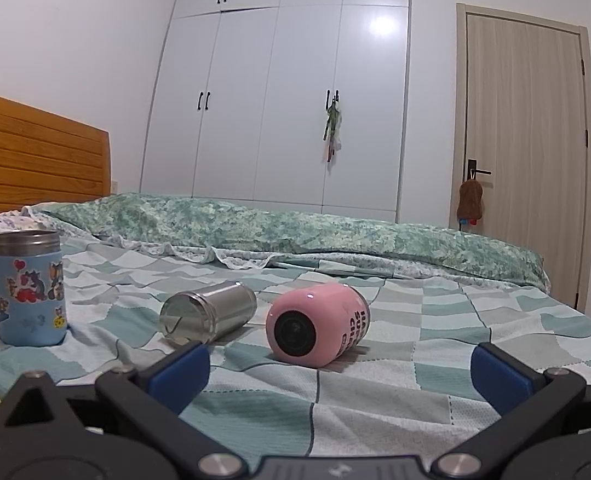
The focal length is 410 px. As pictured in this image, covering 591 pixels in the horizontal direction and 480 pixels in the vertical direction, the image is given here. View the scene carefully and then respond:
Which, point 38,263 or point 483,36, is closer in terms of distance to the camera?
point 38,263

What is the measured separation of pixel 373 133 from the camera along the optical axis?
2320 mm

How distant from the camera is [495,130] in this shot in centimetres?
214.4

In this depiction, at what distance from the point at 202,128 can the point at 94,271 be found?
1.926 metres

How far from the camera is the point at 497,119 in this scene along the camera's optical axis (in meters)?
2.139

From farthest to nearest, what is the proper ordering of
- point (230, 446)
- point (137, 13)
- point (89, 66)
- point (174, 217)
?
point (137, 13) → point (89, 66) → point (174, 217) → point (230, 446)

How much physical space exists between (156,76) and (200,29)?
0.461 meters

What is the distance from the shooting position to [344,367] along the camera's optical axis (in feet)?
1.279

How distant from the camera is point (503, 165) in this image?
7.010 feet

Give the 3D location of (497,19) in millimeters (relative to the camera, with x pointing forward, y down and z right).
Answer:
(2110, -1443, 1252)

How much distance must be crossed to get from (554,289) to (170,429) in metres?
2.537

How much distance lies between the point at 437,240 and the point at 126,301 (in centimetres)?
89.4

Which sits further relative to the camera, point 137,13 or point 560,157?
point 137,13

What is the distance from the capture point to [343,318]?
15.72 inches

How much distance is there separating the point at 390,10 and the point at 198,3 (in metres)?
1.404

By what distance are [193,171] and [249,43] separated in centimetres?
93.7

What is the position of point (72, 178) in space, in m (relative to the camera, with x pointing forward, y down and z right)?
(1.947, -0.328, -1.209)

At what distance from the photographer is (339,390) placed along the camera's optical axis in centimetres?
30.0

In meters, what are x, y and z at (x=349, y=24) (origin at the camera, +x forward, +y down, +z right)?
(2.346, -1.390, 0.312)

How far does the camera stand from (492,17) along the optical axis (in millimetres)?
2117

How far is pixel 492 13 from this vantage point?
6.942 feet

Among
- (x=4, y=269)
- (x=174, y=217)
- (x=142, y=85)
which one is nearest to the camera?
(x=4, y=269)

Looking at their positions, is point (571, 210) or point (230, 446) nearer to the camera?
point (230, 446)
